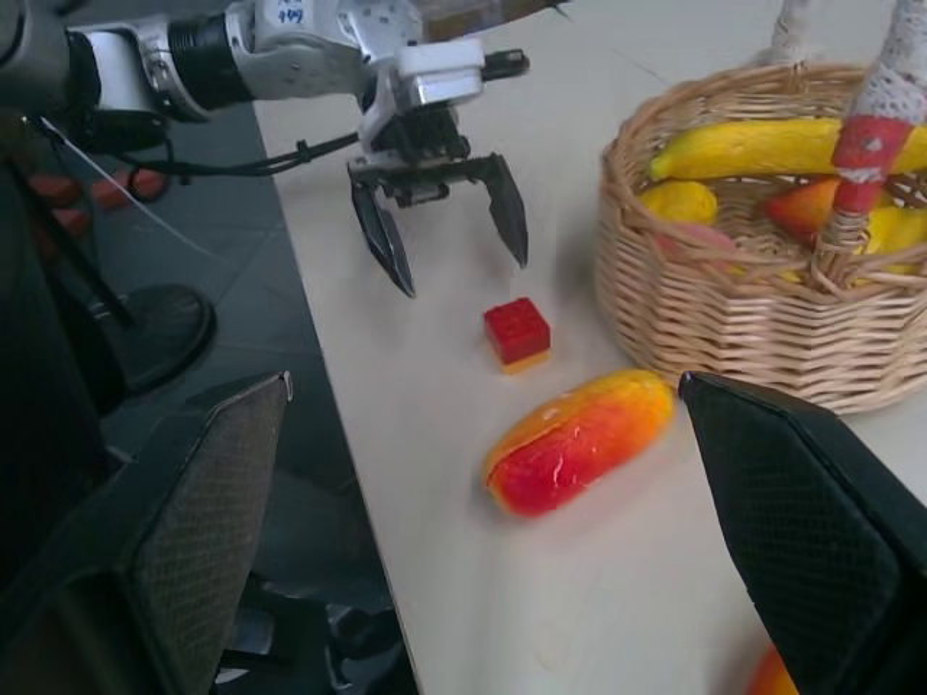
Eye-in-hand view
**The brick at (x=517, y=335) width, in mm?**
Roughly 34 mm.

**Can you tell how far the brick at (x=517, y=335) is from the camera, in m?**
Roughly 0.326 m.

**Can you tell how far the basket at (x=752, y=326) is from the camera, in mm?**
Roughly 258 mm.

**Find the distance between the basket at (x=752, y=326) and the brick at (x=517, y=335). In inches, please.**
Roughly 4.7 in.

